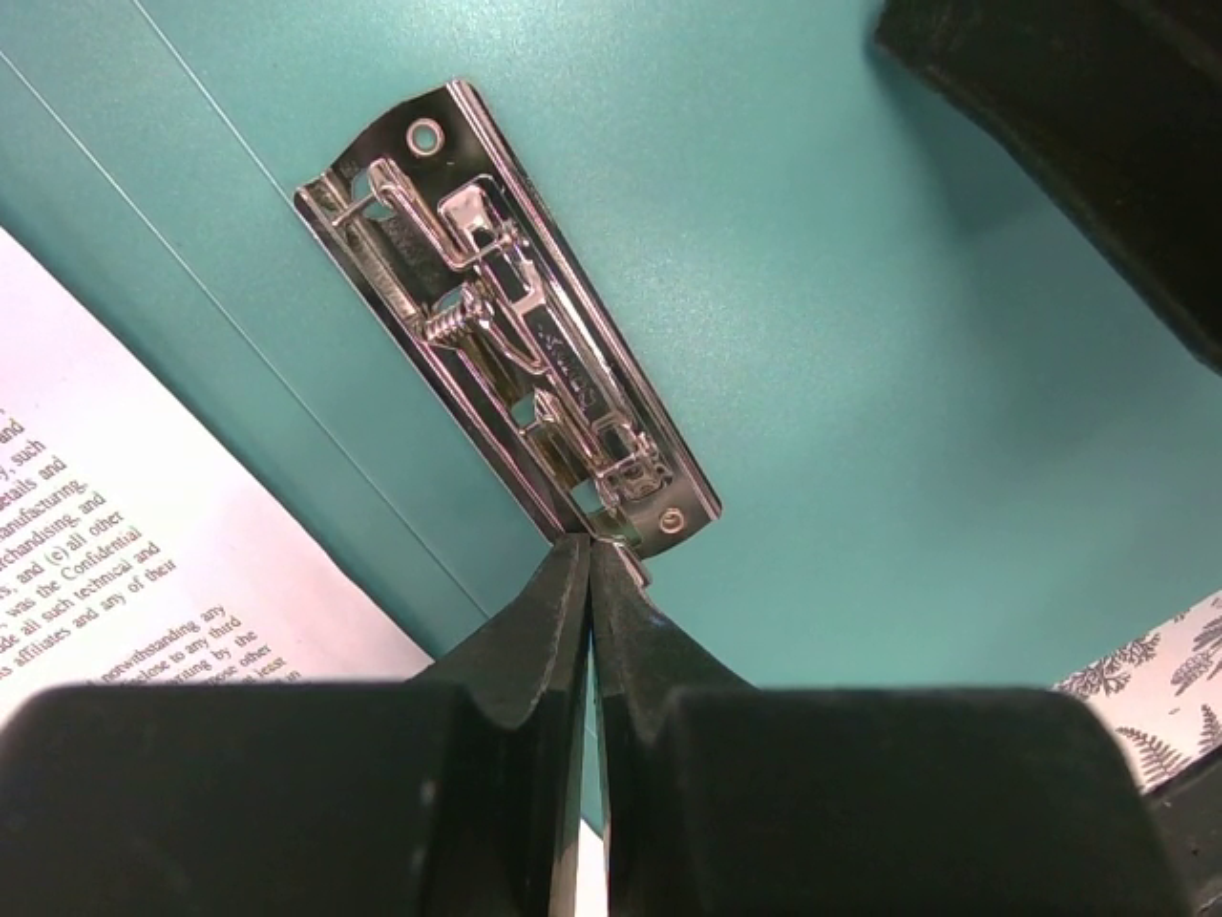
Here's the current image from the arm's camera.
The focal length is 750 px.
the silver clip at column 426, row 211 span across - 34 mm
the silver clip at column 426, row 211 max extent - 91 mm
camera-to-silver clip at column 426, row 211 distance - 125 mm
